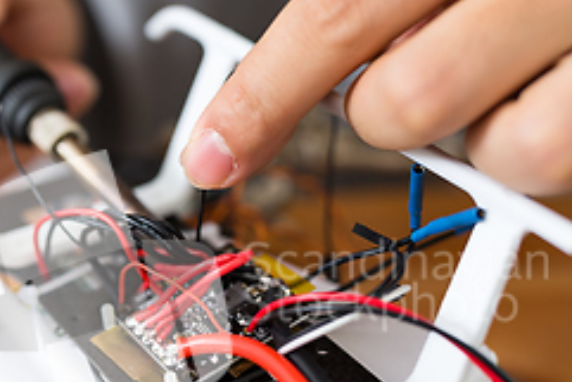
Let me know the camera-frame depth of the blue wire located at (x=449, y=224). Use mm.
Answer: About 208 millimeters
